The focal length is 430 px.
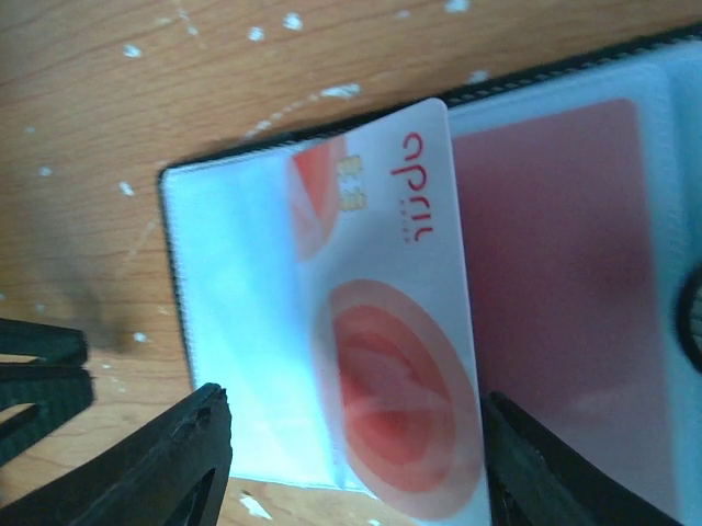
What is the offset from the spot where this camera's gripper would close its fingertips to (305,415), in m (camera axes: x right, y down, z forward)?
(-0.014, 0.011, 0.026)

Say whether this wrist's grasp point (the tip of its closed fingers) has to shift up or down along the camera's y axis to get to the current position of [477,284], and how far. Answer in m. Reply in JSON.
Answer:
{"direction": "up", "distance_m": 0.027}

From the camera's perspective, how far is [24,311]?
0.638 feet

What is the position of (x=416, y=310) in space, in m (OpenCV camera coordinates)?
(0.014, 0.010, 0.089)

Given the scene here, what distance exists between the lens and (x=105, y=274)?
16.6cm

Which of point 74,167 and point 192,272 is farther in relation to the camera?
point 74,167

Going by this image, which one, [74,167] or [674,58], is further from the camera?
[74,167]

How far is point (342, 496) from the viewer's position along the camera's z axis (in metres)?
0.132

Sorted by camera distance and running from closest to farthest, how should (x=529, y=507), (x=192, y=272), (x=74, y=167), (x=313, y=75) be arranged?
(x=529, y=507), (x=313, y=75), (x=192, y=272), (x=74, y=167)

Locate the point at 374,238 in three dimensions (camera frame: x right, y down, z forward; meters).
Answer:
(0.005, -0.005, 0.094)

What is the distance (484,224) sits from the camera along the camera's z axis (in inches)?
4.07

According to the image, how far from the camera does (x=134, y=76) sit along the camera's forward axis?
145 millimetres

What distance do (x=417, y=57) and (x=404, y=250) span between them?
0.050 meters

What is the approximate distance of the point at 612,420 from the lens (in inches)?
3.83

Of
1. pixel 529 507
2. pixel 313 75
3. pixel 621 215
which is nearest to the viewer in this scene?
pixel 529 507

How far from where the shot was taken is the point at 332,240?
0.337 ft

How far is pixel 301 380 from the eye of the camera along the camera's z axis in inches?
4.75

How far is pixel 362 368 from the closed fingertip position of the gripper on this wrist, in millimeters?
9

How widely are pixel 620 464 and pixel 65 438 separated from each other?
0.717ft

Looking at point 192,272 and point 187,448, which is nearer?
point 187,448

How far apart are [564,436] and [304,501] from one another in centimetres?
8.4

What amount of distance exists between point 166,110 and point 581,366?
143mm

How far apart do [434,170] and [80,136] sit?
0.145 metres

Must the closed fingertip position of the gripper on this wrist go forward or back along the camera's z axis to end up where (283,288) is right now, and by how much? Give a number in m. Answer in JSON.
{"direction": "forward", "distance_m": 0.023}

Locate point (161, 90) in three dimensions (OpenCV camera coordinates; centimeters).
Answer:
(-6.3, -5.7, 14.1)

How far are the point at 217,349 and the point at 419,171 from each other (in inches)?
3.47

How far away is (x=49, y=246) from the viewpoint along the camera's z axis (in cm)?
17.9
